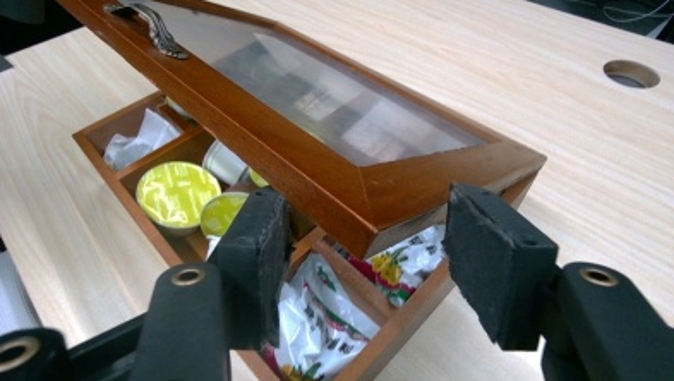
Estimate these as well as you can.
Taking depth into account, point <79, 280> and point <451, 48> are 41 centimetres apart.
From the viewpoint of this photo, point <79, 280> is 25 centimetres away.
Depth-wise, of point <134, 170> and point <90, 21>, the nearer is point <90, 21>.
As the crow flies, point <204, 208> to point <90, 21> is 11 centimetres.
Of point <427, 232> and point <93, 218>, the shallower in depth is point <427, 232>.
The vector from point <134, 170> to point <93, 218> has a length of 8 centimetres.
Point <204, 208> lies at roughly 22 centimetres from the camera.
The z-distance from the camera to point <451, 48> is 41 centimetres.
